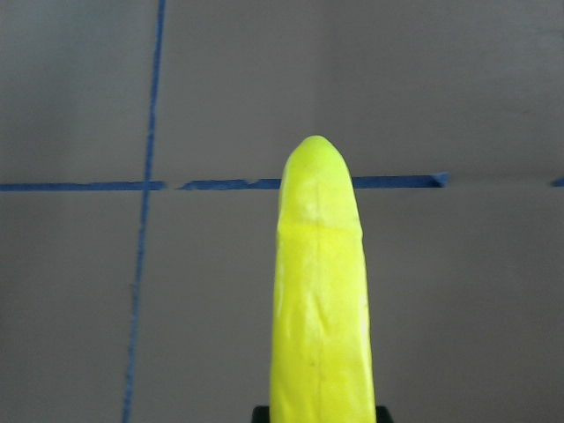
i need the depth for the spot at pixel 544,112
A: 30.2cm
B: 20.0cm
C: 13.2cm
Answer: A: 30.2cm
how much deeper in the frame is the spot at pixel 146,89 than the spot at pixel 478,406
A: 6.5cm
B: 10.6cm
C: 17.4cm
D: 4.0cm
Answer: C: 17.4cm
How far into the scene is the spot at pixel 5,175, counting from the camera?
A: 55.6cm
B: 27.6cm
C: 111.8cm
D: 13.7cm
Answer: A: 55.6cm
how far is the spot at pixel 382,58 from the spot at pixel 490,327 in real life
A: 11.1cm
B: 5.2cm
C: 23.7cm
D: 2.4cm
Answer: C: 23.7cm
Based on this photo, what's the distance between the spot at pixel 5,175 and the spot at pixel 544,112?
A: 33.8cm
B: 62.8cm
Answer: B: 62.8cm
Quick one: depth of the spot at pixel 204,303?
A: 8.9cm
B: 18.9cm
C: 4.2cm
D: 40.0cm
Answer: D: 40.0cm
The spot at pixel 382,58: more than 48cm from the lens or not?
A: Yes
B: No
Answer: B: No
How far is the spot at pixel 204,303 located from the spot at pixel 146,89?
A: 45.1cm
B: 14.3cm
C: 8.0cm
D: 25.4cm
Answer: D: 25.4cm
